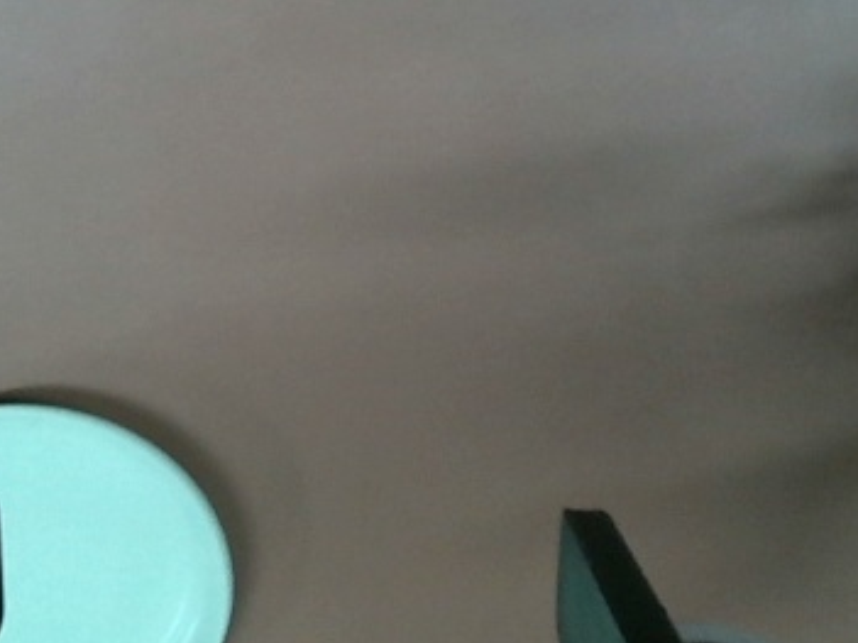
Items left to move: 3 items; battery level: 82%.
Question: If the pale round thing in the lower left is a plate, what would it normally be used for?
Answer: A plate is normally used for serving or holding food.

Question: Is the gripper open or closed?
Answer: I can't tell, because not enough of the gripper is clearly in view.

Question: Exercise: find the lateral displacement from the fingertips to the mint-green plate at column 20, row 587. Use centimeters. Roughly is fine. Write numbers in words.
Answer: Left fifteen centimetres

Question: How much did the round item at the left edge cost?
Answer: The photo can't show that.

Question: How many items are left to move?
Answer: There are 3 items left to move.

